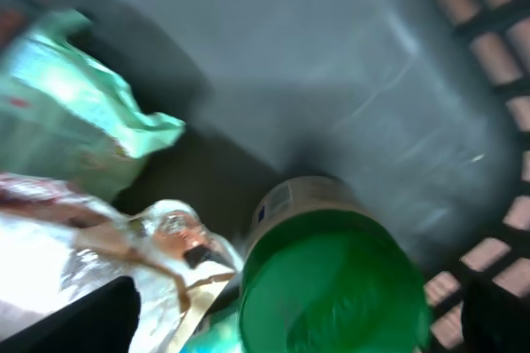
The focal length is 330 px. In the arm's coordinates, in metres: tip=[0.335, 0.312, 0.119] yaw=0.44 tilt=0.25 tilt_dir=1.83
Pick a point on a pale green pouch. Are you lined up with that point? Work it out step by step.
Pale green pouch: pixel (55, 100)
Going straight down, the gripper lands at: (281, 279)
Error right in the picture ≈ -0.097 m
Error up in the picture ≈ 0.058 m
Picture right, in the arm's axes = (cos(yaw), sin(yaw)) = (cos(0.44), sin(0.44)) = (0.905, 0.426)
Picture up, in the arm's axes = (-sin(yaw), cos(yaw)) = (-0.426, 0.905)
Move = error right * picture right + error up * picture up = -0.097 * (0.905, 0.426) + 0.058 * (-0.426, 0.905) = (-0.112, 0.011) m
Target = tip + move = (0.335, 0.312) + (-0.112, 0.011) = (0.223, 0.323) m
Distance to move = sqrt((-0.112)^2 + 0.011^2) = 0.113 m
Lined up (within 0.02 m)? 0.113 >= 0.02, so no
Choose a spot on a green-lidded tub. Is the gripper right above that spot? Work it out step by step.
Green-lidded tub: pixel (334, 294)
Going straight down, the gripper lands at: (281, 279)
Error right in the picture ≈ 0.017 m
Error up in the picture ≈ -0.004 m
Picture right, in the arm's axes = (cos(yaw), sin(yaw)) = (cos(0.44), sin(0.44)) = (0.905, 0.426)
Picture up, in the arm's axes = (-sin(yaw), cos(yaw)) = (-0.426, 0.905)
Move = error right * picture right + error up * picture up = 0.017 * (0.905, 0.426) + (-0.004) * (-0.426, 0.905) = (0.017, 0.004) m
Target = tip + move = (0.335, 0.312) + (0.017, 0.004) = (0.352, 0.316) m
Distance to move = sqrt(0.017^2 + 0.004^2) = 0.017 m
Lined up (within 0.02 m)? 0.017 < 0.02, so yes
